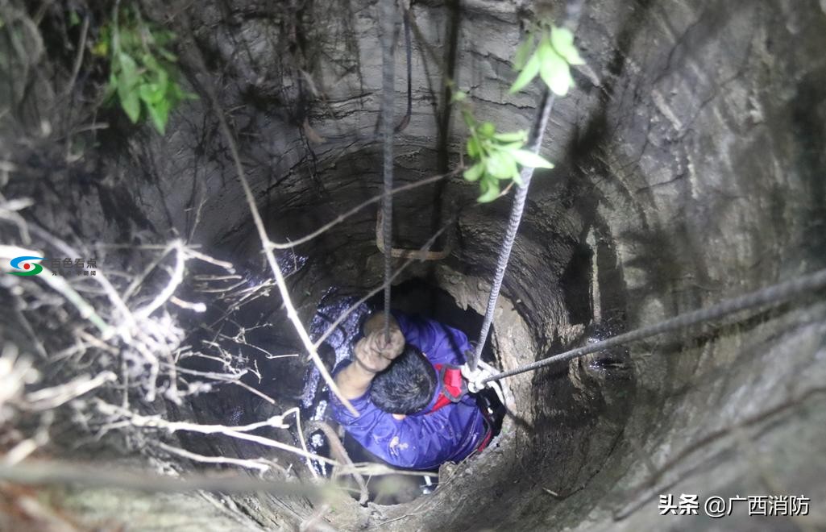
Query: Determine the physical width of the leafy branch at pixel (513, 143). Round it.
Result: 0.2 m
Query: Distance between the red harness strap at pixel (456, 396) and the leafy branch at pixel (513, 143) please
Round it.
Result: 1.3 m
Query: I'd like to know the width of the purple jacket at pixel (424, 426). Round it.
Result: 0.5 m
